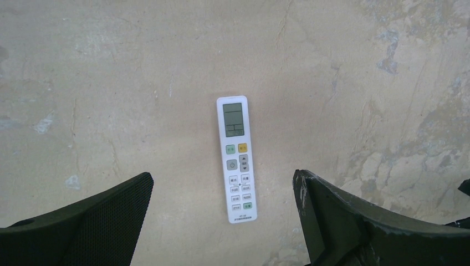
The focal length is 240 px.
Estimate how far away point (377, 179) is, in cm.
32.9
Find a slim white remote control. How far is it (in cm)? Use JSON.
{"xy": [232, 105], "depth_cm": 26.9}
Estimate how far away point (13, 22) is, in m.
0.245
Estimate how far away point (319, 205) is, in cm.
10.7
